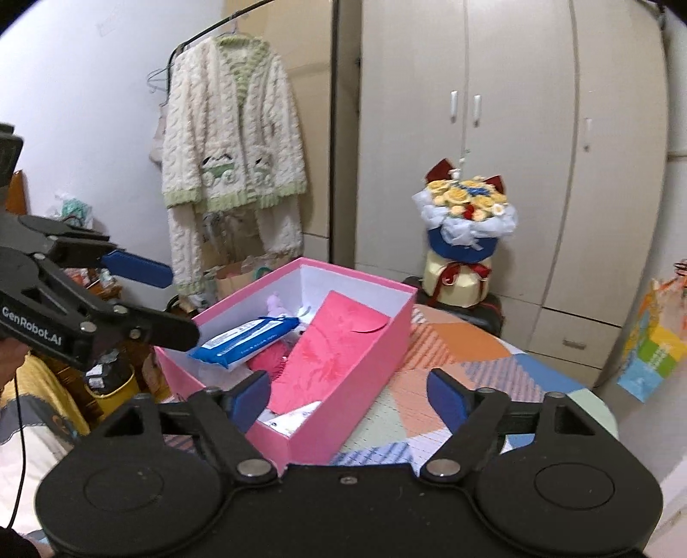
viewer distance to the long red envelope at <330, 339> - 39.7 centimeters
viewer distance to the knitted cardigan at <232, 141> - 93.3 centimeters
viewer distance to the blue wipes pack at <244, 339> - 36.3 centimeters
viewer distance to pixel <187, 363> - 35.0 centimeters
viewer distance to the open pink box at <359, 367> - 31.4 centimeters
